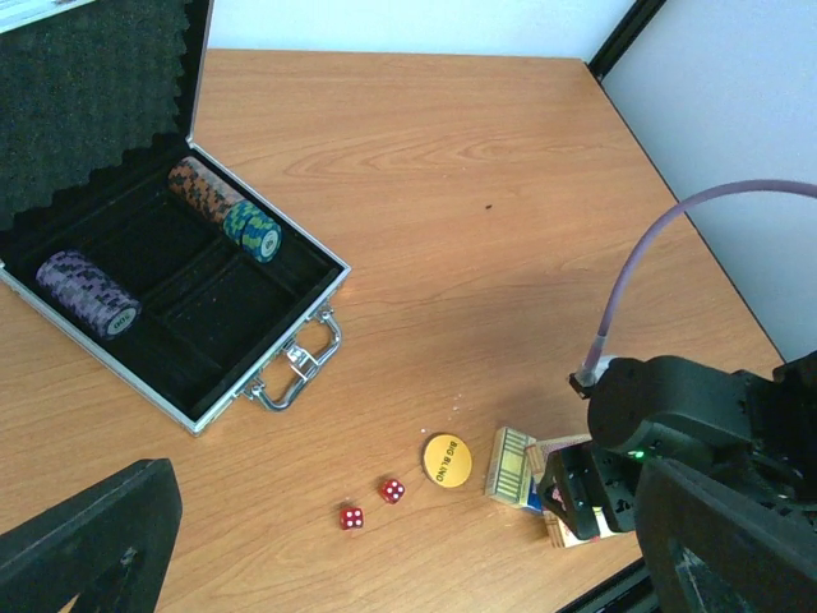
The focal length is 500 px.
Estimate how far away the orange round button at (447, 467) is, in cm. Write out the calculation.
Physical span ≈ 4.7 cm
Opposite edges: (447, 434), (447, 487)
Span in the image = 487 − 434 = 53 px
Depth = focal length × physical span / span in the image = 500 × 4.7 / 53 = 44.3 cm
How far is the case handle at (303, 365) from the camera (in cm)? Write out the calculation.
Physical span ≈ 3.9 cm
Opposite edges: (283, 347), (315, 377)
Span in the image = √((315 − 283)² + (377 − 347)²) = 44 px
Depth = focal length × physical span / span in the image = 500 × 3.9 / 44 = 44.3 cm
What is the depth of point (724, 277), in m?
0.734
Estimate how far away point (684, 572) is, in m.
0.081
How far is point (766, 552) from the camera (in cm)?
6.2
